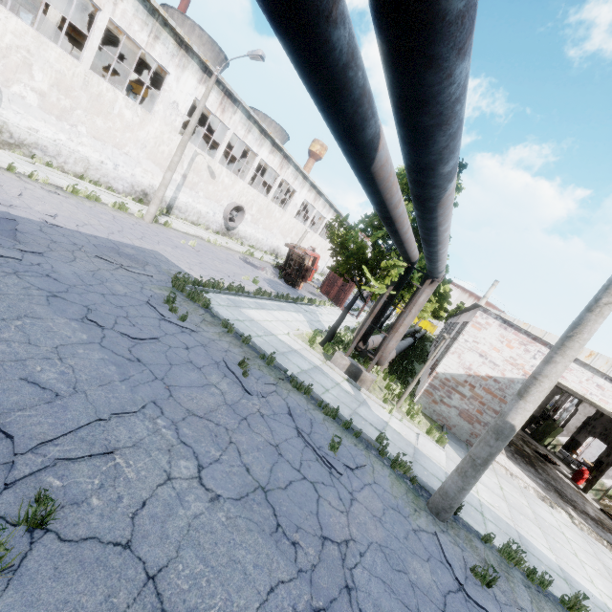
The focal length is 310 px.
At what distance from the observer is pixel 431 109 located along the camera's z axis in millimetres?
2283

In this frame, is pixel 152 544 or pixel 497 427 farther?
pixel 497 427

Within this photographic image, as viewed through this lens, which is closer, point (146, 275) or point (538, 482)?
point (146, 275)

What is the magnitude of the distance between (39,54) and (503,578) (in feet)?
79.5

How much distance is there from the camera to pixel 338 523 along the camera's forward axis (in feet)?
16.2

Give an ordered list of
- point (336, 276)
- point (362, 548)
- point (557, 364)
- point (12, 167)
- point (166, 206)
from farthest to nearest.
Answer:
point (336, 276) → point (166, 206) → point (12, 167) → point (557, 364) → point (362, 548)

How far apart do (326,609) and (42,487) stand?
3.49 m

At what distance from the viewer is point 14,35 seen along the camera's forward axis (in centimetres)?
1298

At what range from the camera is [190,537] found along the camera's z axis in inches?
140

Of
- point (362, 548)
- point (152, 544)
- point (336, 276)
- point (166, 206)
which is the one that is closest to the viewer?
point (152, 544)

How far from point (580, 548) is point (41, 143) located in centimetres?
2740

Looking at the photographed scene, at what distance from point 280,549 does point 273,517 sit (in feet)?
1.40

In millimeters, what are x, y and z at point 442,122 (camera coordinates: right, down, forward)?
(1099, -1477, 2469)

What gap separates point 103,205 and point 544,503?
22.8 m

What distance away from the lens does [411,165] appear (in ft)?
10.6

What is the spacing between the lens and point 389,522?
18.5 feet

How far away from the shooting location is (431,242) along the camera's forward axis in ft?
19.9

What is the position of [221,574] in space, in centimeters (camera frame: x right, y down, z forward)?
(-93, 296, 338)

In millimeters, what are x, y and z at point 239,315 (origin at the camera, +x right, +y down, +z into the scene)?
(-2503, 342, 11523)

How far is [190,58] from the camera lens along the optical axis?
18.8 meters

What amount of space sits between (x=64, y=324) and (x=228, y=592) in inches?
203

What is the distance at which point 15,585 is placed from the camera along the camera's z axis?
8.19 ft

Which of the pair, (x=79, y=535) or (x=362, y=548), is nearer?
(x=79, y=535)
